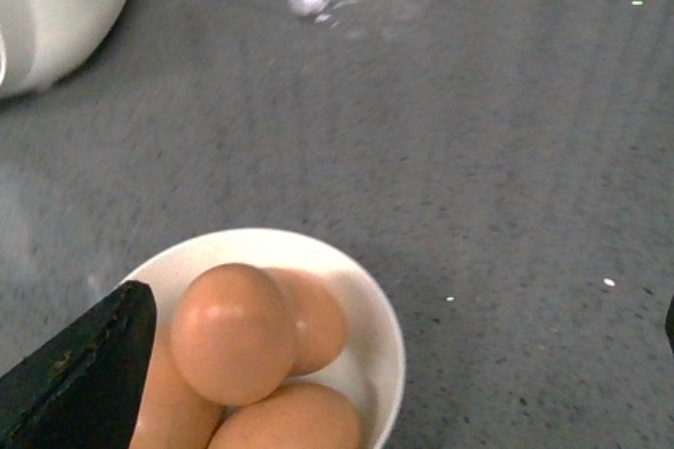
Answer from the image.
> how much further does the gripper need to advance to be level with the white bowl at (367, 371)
9.2 centimetres
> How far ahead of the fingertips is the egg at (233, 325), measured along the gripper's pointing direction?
6.8 centimetres
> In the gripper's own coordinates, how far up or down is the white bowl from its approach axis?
down by 12.1 centimetres
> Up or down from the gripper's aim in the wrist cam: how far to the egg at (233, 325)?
down by 7.3 centimetres
